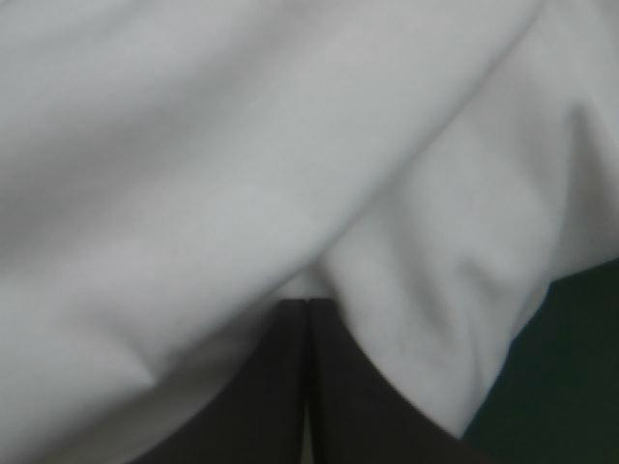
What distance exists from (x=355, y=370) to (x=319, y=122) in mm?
54

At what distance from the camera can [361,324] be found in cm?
11.6

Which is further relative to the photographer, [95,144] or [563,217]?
[563,217]

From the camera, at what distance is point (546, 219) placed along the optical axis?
0.434ft

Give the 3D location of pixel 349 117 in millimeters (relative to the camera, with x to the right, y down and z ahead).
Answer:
(10, -21, 109)

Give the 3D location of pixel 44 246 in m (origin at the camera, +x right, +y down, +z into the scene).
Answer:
(-0.050, 0.007, 0.093)

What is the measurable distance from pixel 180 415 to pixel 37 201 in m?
0.05

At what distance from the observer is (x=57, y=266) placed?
9.3 cm

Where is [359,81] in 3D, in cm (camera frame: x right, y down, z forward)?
(1.2, -2.9, 11.0)

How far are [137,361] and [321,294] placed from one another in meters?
0.04

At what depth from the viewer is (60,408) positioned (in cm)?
9.0

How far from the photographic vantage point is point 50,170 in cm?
9.2

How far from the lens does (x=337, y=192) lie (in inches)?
4.24

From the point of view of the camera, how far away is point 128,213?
9.7cm

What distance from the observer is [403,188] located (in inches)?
4.72

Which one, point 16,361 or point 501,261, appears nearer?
point 16,361

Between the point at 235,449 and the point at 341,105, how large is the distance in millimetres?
74

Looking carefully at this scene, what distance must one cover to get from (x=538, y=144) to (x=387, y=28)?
2.10 inches

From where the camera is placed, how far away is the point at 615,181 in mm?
128

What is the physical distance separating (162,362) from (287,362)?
28 mm
